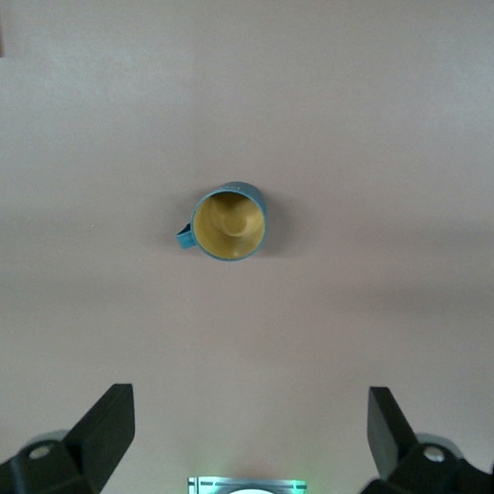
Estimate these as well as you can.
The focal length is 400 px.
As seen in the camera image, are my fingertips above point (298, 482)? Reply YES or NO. YES.
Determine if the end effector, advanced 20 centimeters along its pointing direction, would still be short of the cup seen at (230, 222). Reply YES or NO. YES
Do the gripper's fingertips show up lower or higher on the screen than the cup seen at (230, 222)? The gripper's fingertips are lower in the image.
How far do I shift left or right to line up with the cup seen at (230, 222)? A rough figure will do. About 0.05 meters to the left, I think.
